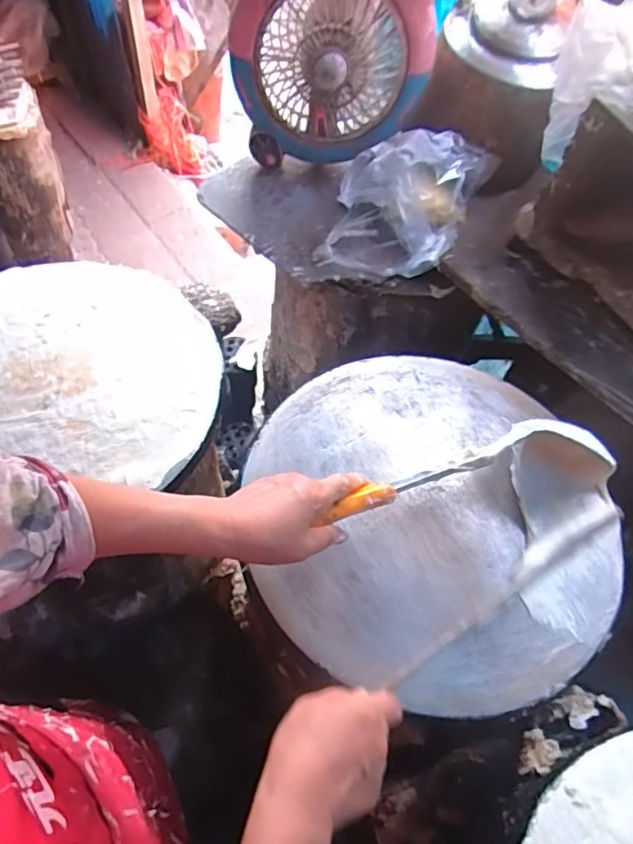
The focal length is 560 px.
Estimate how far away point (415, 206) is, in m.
0.663
